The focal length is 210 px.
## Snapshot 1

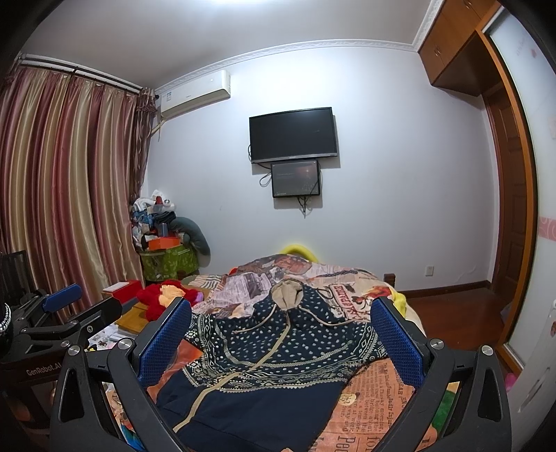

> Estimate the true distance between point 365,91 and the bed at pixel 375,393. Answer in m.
2.0
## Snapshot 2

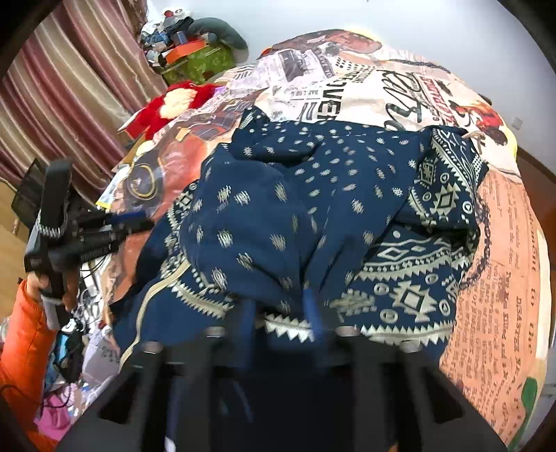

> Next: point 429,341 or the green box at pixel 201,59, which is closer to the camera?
point 429,341
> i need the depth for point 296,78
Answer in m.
0.5
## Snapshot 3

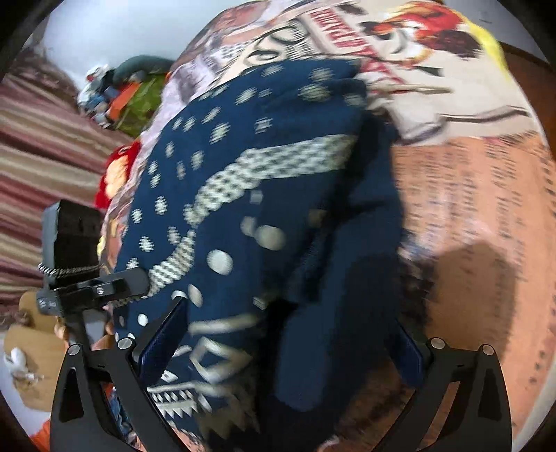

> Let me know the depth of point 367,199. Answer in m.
0.1
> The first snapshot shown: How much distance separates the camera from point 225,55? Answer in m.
1.6
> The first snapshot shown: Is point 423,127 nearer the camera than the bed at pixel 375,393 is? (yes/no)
No
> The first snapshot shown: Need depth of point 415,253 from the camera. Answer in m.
1.6
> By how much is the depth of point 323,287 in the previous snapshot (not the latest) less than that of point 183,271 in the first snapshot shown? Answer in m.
1.3
